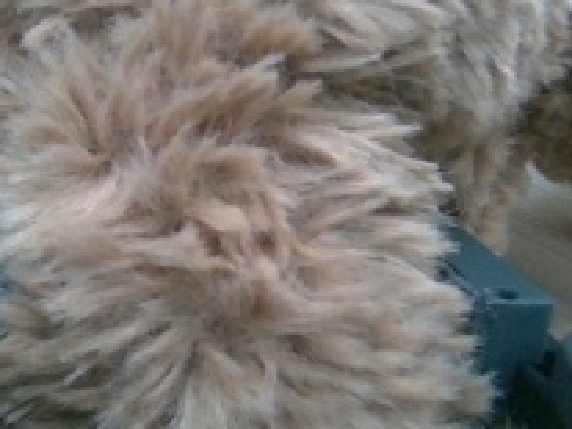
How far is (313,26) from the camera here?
0.071 m

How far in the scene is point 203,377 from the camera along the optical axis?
0.215 feet

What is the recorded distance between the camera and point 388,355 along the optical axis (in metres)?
0.070

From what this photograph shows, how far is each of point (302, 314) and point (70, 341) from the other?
0.026 metres

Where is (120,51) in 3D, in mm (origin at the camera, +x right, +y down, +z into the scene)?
(-19, -19, 67)

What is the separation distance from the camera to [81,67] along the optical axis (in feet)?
0.220

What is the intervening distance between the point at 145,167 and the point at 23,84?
0.019 meters

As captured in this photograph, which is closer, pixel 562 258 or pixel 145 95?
pixel 145 95

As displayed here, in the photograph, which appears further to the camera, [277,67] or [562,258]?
[562,258]

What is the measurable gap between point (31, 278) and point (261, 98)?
3.3cm

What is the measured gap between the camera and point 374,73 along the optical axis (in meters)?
0.076

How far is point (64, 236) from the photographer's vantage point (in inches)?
2.48

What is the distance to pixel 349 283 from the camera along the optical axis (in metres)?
0.070

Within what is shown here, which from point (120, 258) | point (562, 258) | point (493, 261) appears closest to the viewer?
point (120, 258)

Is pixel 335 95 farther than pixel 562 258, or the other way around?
pixel 562 258

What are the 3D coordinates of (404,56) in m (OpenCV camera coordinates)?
(0.014, -0.019, 0.077)

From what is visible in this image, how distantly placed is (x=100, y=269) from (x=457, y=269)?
45 mm

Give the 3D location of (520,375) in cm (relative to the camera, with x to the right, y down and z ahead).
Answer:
(2.8, 2.0, 8.0)

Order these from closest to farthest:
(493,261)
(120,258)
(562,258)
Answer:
(120,258), (493,261), (562,258)

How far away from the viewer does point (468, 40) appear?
0.079 m

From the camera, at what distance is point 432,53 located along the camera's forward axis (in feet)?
0.253

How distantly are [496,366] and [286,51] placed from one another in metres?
0.046

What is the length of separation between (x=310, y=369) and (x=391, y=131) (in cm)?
3.1
